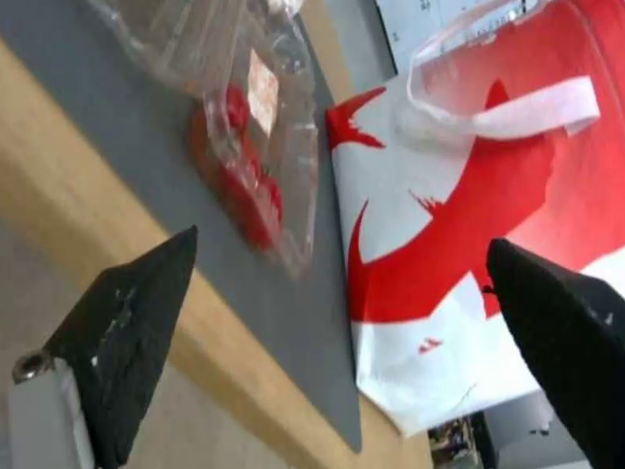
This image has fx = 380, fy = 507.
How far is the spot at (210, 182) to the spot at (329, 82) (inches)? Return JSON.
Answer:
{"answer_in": 16.2}
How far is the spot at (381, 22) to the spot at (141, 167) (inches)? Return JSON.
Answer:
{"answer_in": 122.2}
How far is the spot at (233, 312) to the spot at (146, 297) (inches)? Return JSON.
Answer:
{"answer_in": 4.1}
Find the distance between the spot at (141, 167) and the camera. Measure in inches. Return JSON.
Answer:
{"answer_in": 6.3}
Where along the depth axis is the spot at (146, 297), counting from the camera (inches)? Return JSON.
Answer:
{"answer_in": 3.7}
